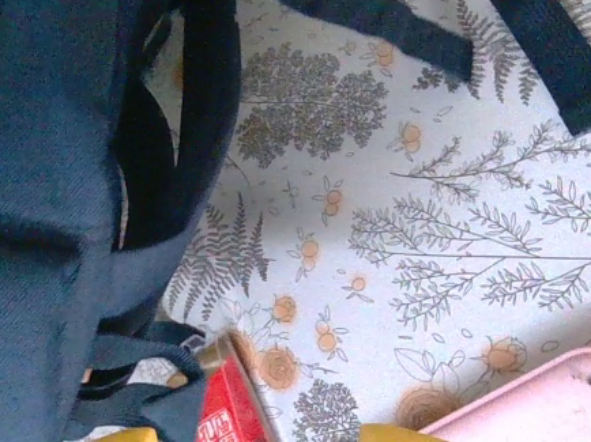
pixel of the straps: (534, 18)
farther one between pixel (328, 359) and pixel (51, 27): Pixel (328, 359).
